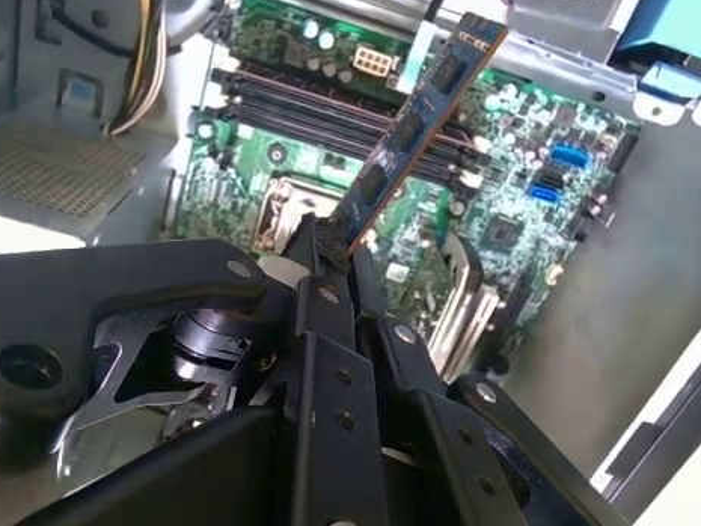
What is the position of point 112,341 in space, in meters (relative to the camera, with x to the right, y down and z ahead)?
(-0.036, 0.012, 0.088)

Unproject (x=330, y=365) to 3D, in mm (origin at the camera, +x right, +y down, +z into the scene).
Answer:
(-3, 16, 94)

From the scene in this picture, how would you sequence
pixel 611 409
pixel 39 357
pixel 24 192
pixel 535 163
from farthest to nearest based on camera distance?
pixel 535 163 → pixel 611 409 → pixel 24 192 → pixel 39 357

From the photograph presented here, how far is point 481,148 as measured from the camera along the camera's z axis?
0.333 m

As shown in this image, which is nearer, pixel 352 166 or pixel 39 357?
pixel 39 357

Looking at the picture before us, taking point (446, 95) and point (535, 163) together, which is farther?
point (535, 163)

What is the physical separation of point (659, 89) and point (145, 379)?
18.6cm

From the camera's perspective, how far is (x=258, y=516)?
6.9 centimetres

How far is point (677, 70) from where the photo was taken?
19.7cm

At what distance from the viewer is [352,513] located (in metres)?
0.068

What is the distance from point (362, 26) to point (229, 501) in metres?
0.308

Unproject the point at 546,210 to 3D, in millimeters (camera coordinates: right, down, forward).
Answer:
(119, -32, 372)

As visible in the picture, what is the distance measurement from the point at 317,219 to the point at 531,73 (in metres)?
0.233

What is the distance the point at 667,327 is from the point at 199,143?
0.874 feet

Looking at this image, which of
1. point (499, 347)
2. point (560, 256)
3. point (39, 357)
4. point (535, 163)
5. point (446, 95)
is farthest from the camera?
point (499, 347)

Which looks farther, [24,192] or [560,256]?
[560,256]

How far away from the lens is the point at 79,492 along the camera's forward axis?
6.1 centimetres

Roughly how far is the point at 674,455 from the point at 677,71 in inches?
6.18

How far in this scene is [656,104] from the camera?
20.6cm

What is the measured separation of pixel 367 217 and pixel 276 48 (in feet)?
0.673

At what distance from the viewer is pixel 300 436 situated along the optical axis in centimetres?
7.6

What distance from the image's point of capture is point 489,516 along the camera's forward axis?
0.251 feet

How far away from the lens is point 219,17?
0.317 meters
